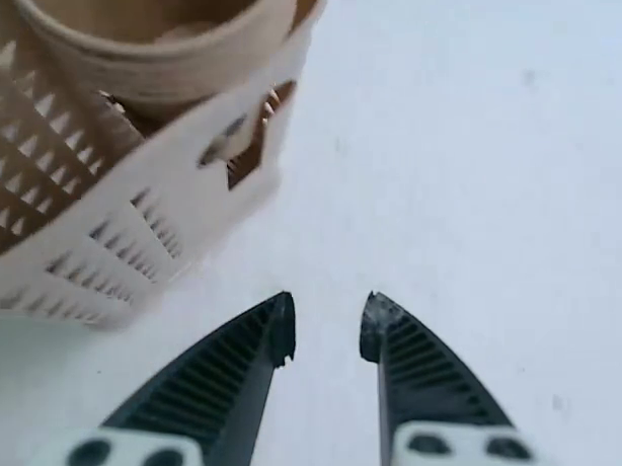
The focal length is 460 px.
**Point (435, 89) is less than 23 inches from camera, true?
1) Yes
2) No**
1

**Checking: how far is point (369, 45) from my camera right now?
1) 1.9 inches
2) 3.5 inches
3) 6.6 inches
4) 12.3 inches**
4

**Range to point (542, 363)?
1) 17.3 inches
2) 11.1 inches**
2

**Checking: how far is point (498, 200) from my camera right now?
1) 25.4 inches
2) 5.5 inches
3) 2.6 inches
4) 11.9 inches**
4

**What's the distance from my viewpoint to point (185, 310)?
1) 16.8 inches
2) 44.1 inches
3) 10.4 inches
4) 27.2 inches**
3

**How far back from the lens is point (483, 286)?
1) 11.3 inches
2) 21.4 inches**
1

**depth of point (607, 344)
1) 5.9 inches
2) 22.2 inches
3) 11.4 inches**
3

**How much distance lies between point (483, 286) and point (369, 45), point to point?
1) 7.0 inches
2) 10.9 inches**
1

